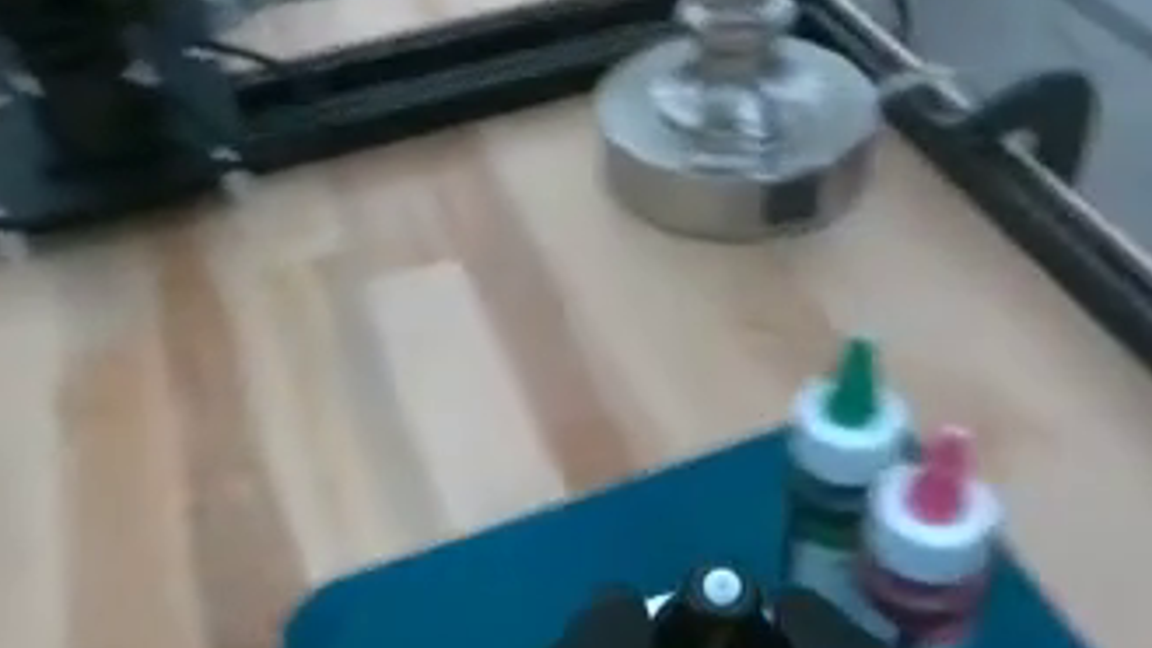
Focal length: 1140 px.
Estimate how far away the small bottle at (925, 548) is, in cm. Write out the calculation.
Actual size ~ 2.9 cm
Edge pixels: (867, 536), (991, 562)
Apparent size = sqrt((991 - 867)**2 + (562 - 536)**2) = 127 px
Depth = focal length * actual size / apparent size = 1140 * 2.9 / 127 = 26.0 cm
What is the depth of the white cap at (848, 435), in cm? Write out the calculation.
Actual size ~ 2.8 cm
Edge pixels: (793, 426), (903, 444)
Apparent size = sqrt((903 - 793)**2 + (444 - 426)**2) = 111 px
Depth = focal length * actual size / apparent size = 1140 * 2.8 / 111 = 28.8 cm
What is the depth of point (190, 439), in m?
0.438
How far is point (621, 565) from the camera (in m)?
0.332
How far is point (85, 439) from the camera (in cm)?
44.1
